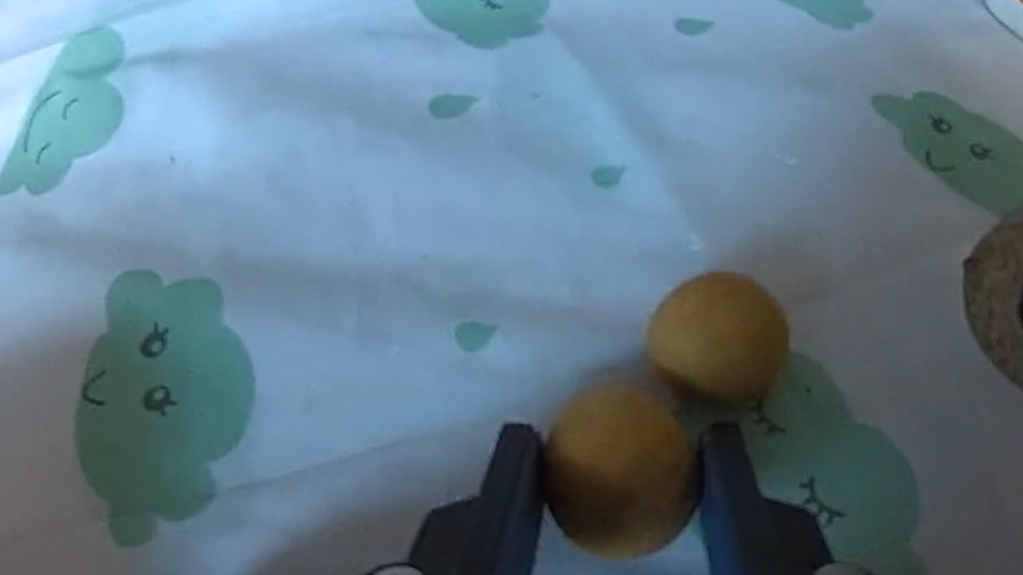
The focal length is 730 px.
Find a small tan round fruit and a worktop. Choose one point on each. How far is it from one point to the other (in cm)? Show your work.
Small tan round fruit: at (623, 474), depth ≈ 10.6 cm
Worktop: at (401, 187), depth ≈ 17.3 cm
Offset across the image ≈ 7.3 cm
Depth offset = 17.3 - 10.6 = 6.7 cm
Straight-line distance = sqrt(offset across the image^2 + depth offset^2) = sqrt(7.3^2 + 6.7^2) = 9.9 cm
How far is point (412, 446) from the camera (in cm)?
13.0
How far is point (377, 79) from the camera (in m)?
0.200
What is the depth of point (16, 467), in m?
0.114
